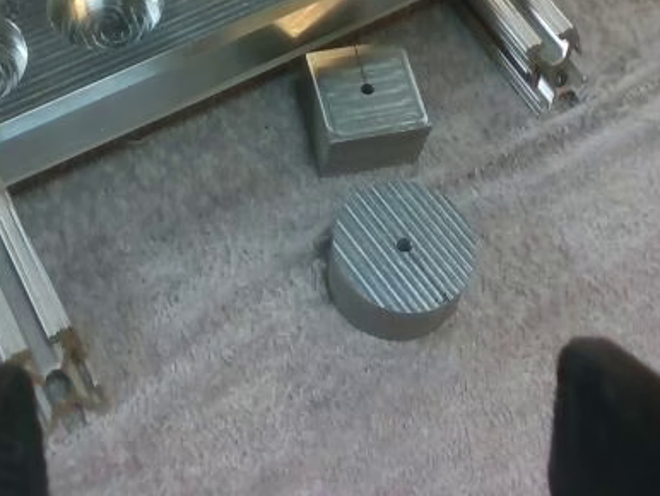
### Which way along the image's horizontal axis does the round ribbed metal disc seen at [402, 257] need to go to meet the metal plate seen at [41, 67]? Reply with left or right.
left

### The gripper's maximum opening is 0.023 m. Is the round ribbed metal disc seen at [402, 257] too wide to go between the fingers? Answer yes or no.
yes

### Looking from the round ribbed metal disc seen at [402, 257] in the image, is the metal plate seen at [41, 67] up or down?
up

